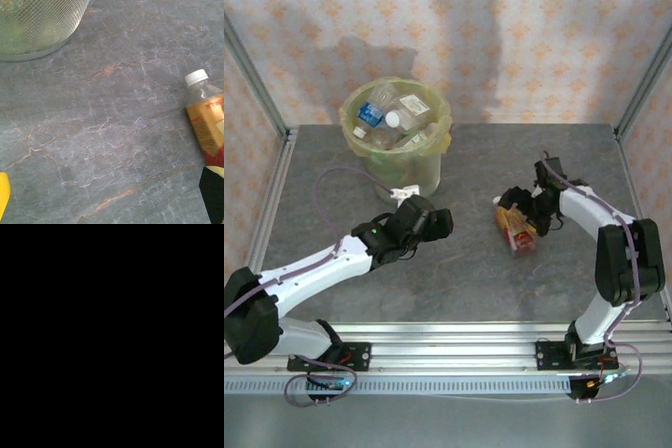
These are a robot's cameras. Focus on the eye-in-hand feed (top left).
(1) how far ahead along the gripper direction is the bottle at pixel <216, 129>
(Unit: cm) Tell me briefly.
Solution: 15.8 cm ahead.
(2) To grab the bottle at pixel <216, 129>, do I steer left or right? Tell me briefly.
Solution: Should be right.
